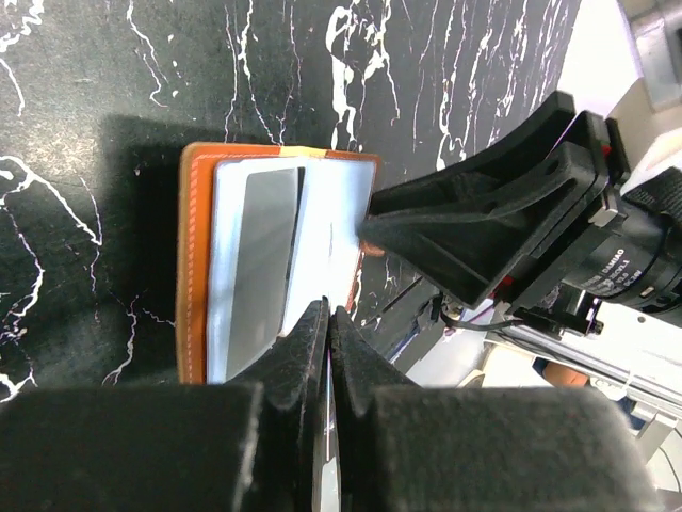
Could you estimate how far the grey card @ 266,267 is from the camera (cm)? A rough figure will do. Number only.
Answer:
18
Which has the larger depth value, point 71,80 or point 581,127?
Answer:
point 581,127
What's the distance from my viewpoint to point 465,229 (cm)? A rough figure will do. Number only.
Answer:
22
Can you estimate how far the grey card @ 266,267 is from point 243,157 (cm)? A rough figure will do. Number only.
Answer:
5
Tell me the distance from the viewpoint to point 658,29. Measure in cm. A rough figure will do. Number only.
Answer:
14
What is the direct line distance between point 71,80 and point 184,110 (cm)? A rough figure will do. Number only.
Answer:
4
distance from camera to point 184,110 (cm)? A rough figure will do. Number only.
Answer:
15
